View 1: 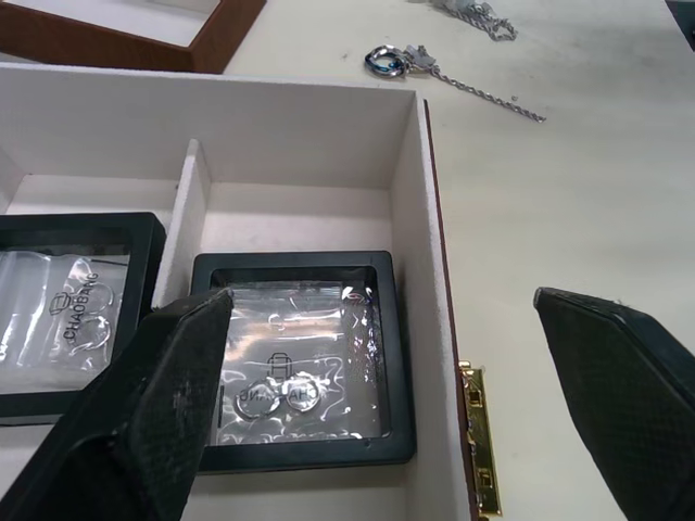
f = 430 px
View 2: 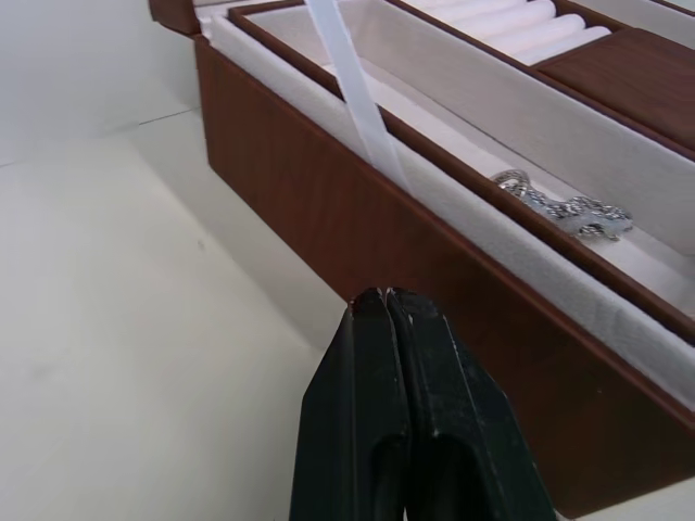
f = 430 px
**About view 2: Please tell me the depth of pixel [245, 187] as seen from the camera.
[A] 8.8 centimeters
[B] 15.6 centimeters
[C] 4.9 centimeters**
B

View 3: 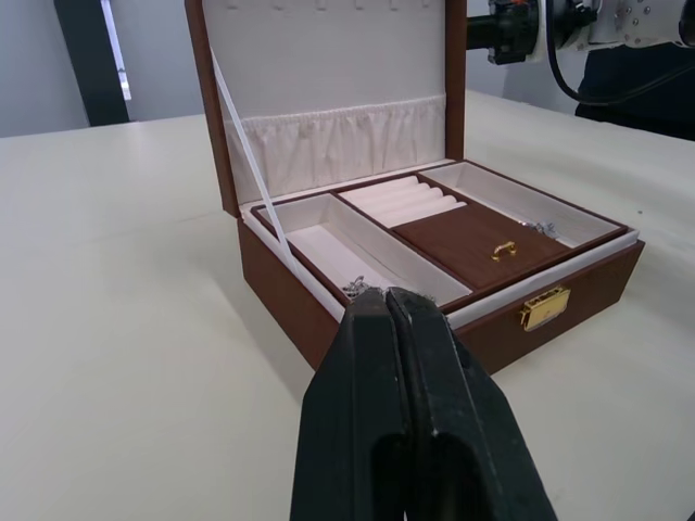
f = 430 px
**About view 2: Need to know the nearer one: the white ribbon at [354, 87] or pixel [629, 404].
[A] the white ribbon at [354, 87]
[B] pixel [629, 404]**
B

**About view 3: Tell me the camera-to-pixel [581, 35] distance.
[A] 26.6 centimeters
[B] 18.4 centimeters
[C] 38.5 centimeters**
C

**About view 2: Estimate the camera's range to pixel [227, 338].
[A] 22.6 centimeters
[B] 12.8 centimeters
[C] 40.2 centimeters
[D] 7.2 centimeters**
B

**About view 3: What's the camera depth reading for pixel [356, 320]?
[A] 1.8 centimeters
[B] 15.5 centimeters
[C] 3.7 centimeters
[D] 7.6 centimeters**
D

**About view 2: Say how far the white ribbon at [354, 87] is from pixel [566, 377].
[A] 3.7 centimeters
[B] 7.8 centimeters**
B

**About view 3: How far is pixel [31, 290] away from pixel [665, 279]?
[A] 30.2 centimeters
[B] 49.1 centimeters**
B

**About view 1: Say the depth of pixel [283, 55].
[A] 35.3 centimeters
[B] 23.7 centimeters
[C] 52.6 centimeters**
B

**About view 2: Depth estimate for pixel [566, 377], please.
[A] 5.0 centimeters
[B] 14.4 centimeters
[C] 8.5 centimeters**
C

